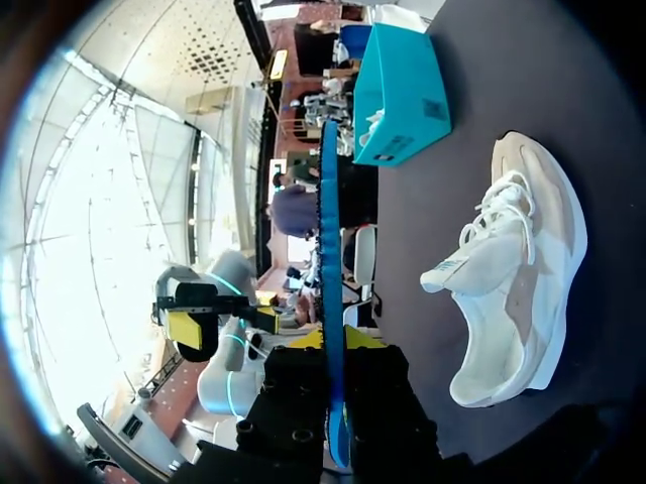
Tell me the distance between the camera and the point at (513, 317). I'd say 106 millimetres.
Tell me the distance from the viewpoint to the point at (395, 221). Roughly 694 millimetres.
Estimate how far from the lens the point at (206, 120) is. Around 4716 millimetres.
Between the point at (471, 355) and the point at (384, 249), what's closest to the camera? The point at (471, 355) is the nearer one.
